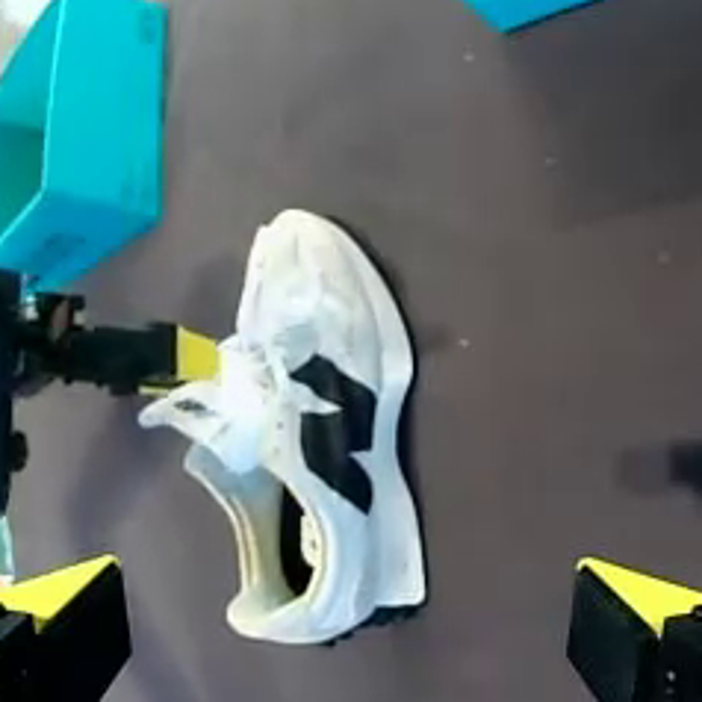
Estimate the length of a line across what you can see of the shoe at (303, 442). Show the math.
Actual size ≈ 22.2 cm
Opposite edges: (241, 302), (377, 610)
Apparent size = sqrt((377 - 241)^2 + (610 - 302)^2) = 337 px
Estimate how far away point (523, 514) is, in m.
0.35
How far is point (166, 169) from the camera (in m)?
0.63
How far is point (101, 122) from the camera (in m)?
0.59
